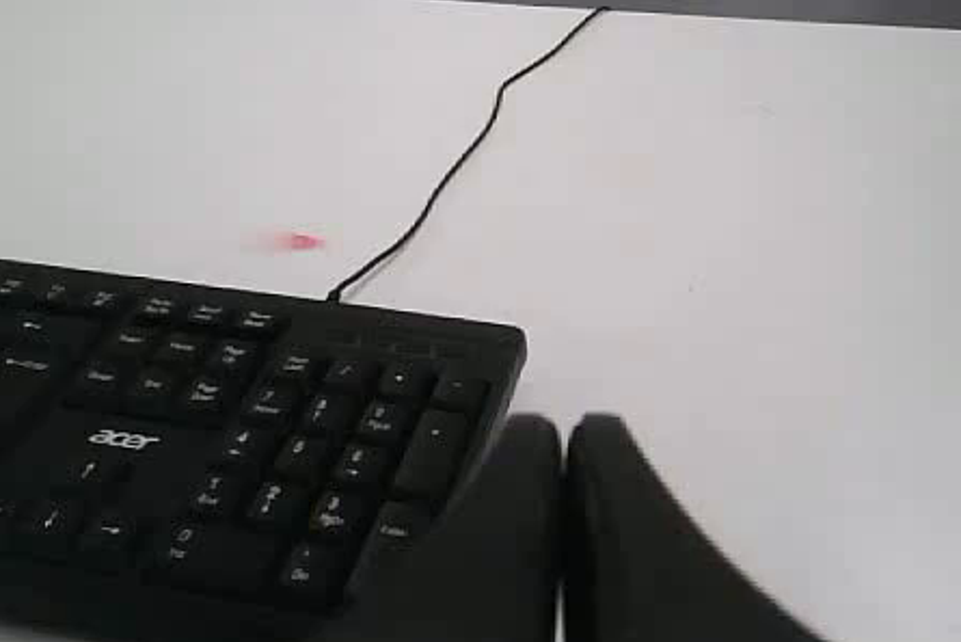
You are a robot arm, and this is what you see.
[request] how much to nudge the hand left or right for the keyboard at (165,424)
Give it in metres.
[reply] left: 0.126 metres
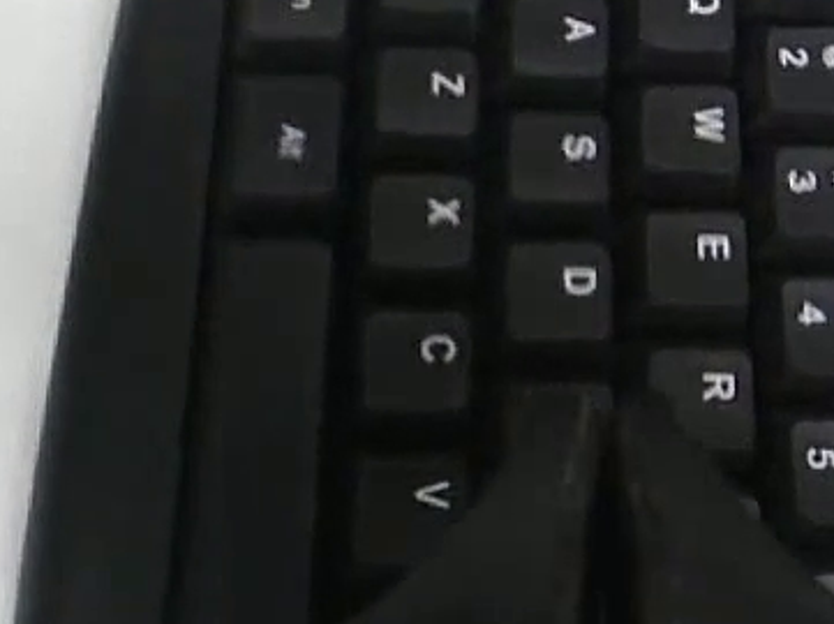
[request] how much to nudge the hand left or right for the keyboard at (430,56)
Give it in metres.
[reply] left: 0.024 metres
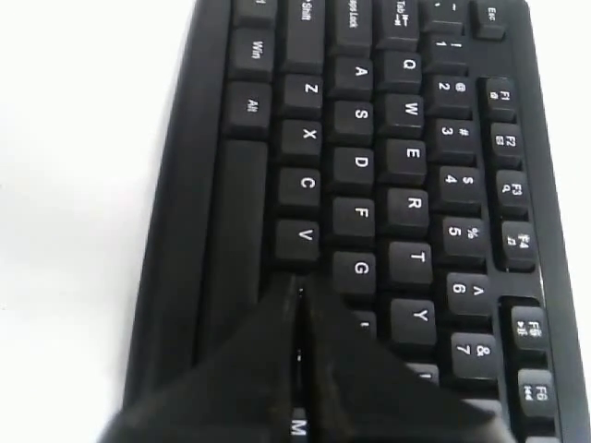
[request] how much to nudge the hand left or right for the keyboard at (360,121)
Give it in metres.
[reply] right: 0.023 metres
